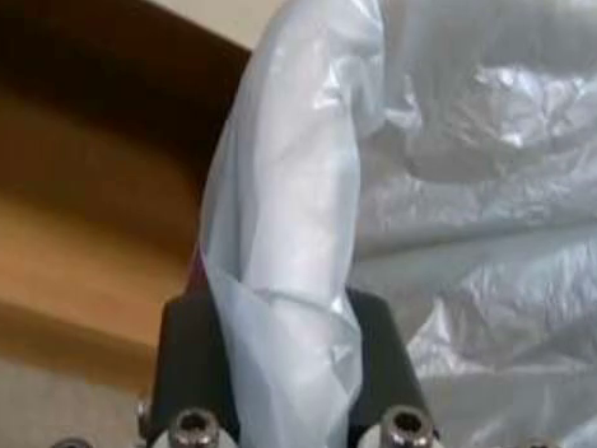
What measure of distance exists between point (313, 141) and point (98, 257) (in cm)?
42.1

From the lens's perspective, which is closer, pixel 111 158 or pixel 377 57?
pixel 377 57

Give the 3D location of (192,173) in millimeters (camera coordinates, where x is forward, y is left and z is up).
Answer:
(619, 107, 38)

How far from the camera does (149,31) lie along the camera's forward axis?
2.125 ft

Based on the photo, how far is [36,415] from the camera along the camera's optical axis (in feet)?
1.50

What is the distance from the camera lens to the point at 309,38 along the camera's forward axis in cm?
11.1

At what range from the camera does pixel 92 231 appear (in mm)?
502

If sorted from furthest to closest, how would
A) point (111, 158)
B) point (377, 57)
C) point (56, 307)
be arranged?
point (111, 158), point (56, 307), point (377, 57)

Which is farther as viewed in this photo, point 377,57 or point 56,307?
point 56,307

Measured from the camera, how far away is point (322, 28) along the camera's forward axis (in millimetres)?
112

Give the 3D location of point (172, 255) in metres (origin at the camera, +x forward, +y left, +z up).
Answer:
(0.540, 0.112, -0.020)

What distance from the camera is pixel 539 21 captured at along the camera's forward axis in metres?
0.14

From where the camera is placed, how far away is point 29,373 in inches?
18.48

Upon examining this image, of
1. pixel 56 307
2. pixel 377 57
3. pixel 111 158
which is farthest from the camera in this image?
pixel 111 158

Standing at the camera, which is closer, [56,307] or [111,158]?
[56,307]

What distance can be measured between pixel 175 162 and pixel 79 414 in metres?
0.22

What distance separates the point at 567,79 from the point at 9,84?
508 mm

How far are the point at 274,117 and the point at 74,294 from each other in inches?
15.49

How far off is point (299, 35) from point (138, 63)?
58.4 centimetres

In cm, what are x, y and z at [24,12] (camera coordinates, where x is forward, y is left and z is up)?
(60.6, 27.7, 16.2)

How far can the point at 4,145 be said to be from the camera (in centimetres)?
49.8

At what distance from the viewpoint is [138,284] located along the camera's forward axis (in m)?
0.50

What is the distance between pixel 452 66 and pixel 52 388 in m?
0.42
